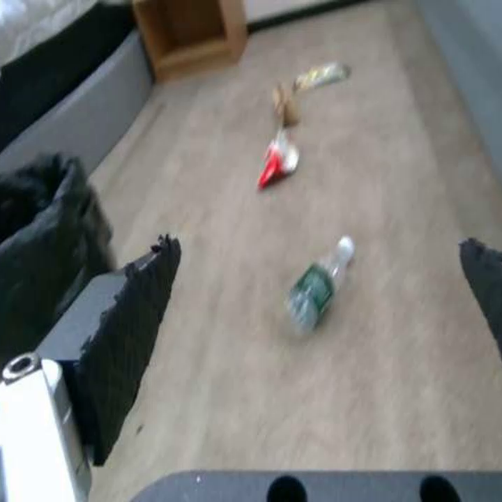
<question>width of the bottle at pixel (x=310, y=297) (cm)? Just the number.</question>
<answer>5.8</answer>
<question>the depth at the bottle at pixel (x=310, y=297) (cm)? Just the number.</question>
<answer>55.7</answer>
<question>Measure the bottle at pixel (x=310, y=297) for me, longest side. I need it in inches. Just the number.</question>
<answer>7.0</answer>
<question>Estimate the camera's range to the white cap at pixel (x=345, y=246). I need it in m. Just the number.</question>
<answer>0.646</answer>
